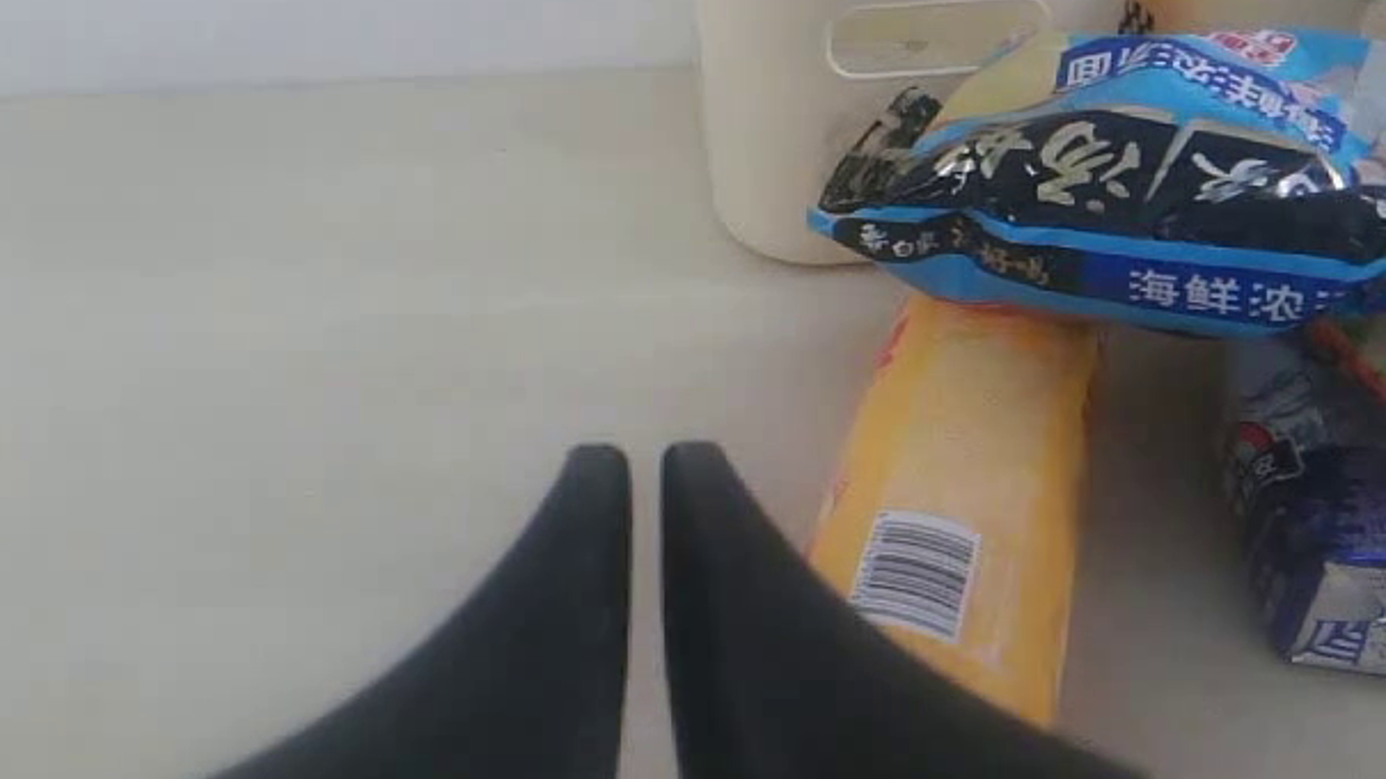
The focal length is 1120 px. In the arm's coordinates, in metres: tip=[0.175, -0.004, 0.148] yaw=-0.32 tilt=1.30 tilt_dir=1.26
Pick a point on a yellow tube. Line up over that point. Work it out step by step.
Yellow tube: pixel (963, 454)
Spot straight below the gripper: below the picture
Offset right in the picture ≈ 0.072 m
Offset up in the picture ≈ 0.121 m
Picture right, in the arm's axes = (cos(yaw), sin(yaw)) = (cos(-0.32), sin(-0.32)) = (0.949, -0.315)
Picture up, in the arm's axes = (-sin(yaw), cos(yaw)) = (0.315, 0.949)
Move = offset right × picture right + offset up × picture up = 0.072 × (0.949, -0.315) + 0.121 × (0.315, 0.949) = (0.106, 0.092) m
Goal = tip + move = (0.175, -0.004) + (0.106, 0.092) = (0.281, 0.088) m
Length of the move = √(0.106² + 0.092²) = 0.140 m
Lined up before the move (within 0.02 m)? 0.140 ≥ 0.02, so no
